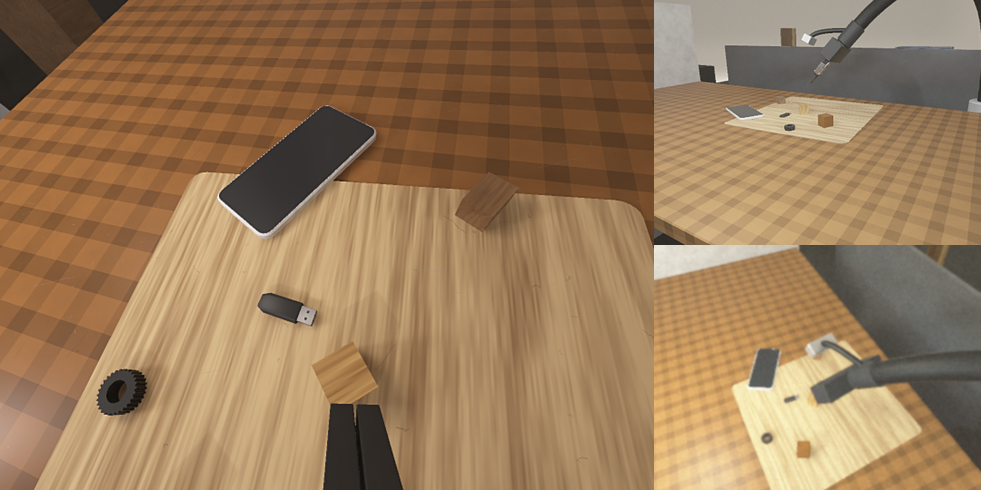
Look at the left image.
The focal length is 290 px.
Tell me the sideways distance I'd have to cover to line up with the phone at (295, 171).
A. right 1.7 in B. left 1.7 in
B
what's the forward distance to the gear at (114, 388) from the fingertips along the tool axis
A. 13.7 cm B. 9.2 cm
B
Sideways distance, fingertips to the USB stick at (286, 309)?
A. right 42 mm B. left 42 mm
B
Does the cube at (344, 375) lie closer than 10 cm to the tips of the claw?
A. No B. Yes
B
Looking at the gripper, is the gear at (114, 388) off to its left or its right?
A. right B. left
B
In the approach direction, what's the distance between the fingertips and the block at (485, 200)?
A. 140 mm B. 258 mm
A
